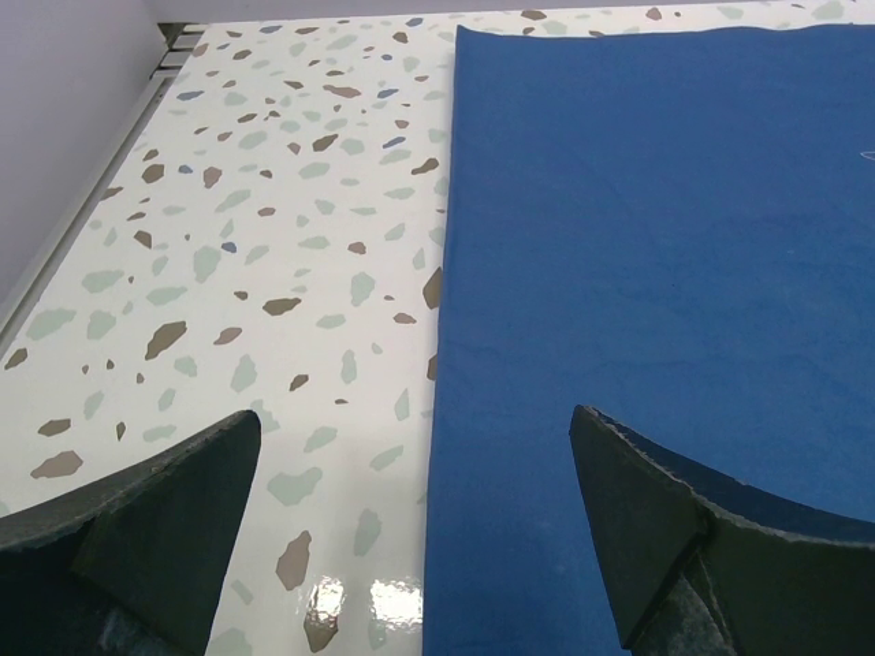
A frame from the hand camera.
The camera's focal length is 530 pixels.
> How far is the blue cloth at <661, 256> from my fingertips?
17.7 centimetres
